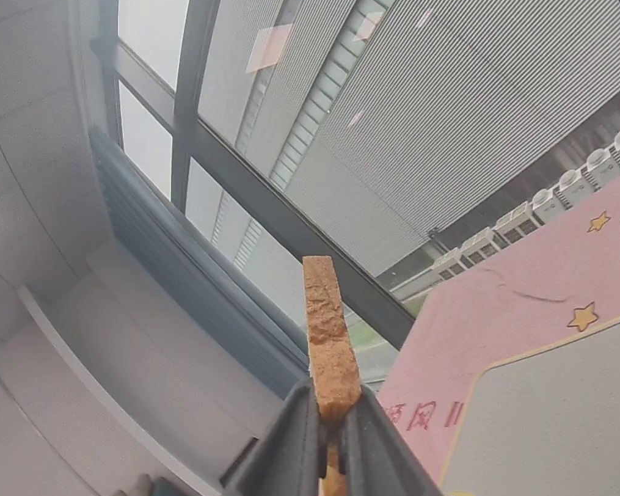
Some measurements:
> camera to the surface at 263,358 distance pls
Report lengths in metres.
2.34 meters
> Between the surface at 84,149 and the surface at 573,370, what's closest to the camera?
The surface at 573,370
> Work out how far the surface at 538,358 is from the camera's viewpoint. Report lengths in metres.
0.29 meters
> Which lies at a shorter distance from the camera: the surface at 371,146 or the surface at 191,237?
The surface at 371,146
